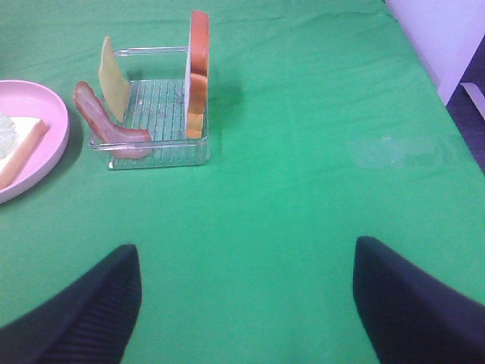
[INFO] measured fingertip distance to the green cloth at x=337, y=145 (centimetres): 39
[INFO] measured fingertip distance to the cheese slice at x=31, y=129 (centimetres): 45
